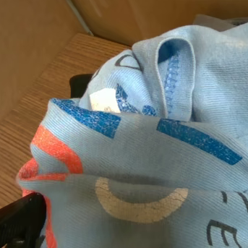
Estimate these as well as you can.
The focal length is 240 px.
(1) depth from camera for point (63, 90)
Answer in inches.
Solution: 11.7in
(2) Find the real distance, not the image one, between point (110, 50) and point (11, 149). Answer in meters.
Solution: 0.164m
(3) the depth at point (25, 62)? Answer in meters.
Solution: 0.299m
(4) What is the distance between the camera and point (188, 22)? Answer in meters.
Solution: 0.197m
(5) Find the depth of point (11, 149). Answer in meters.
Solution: 0.277m
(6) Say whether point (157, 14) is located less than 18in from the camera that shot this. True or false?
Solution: true
